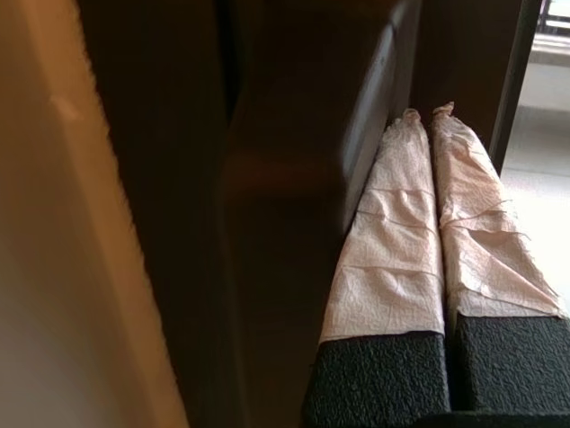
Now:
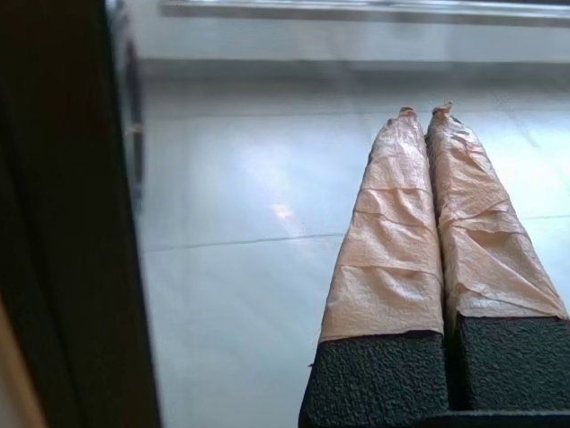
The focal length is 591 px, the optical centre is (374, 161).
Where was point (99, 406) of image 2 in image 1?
out of view
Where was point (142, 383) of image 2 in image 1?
out of view
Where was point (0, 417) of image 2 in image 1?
out of view
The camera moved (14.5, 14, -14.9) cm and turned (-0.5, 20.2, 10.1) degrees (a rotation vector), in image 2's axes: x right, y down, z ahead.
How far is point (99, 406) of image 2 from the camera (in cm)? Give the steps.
Match in image 1: out of view, so can't triangulate
Depth by eye ≈ 68.6 cm
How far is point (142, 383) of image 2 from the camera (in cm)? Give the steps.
Match in image 1: out of view, so can't triangulate
Depth by eye ≈ 67.0 cm
